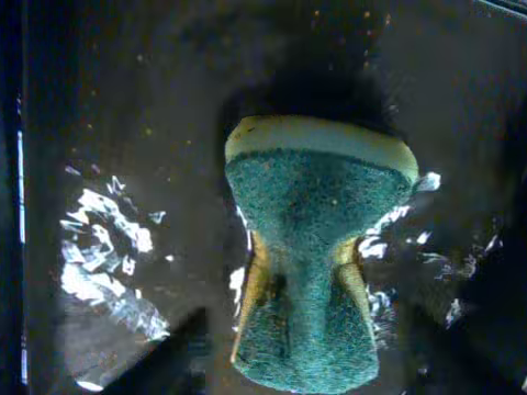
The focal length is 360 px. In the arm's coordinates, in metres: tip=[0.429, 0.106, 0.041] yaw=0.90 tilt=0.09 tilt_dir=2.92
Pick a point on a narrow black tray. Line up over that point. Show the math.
Narrow black tray: pixel (124, 131)
Spot straight below the gripper: (310, 287)
Offset right in the picture ≈ -0.065 m
Offset up in the picture ≈ 0.043 m
Picture right, in the arm's axes = (cos(yaw), sin(yaw)) = (cos(0.90), sin(0.90)) = (0.622, 0.783)
Picture up, in the arm's axes = (-sin(yaw), cos(yaw)) = (-0.783, 0.622)
Move = offset right × picture right + offset up × picture up = -0.065 × (0.622, 0.783) + 0.043 × (-0.783, 0.622) = (-0.074, -0.024) m
New position = tip + move = (0.429, 0.106) + (-0.074, -0.024) = (0.355, 0.082) m
Distance to move = √((-0.074)² + (-0.024)²) = 0.078 m
Lined up before moving (within 0.02 m)? 0.078 ≥ 0.02, so no
